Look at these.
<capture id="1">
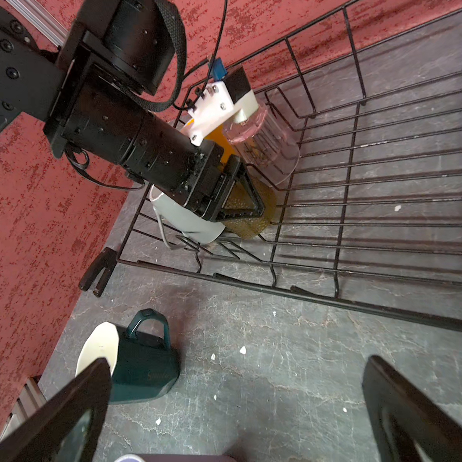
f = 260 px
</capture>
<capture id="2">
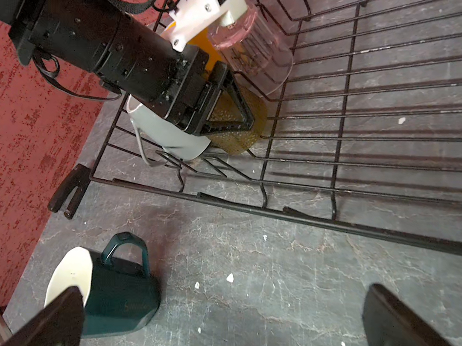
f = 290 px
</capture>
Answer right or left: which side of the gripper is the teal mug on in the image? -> Left.
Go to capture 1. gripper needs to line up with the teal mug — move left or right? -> Left.
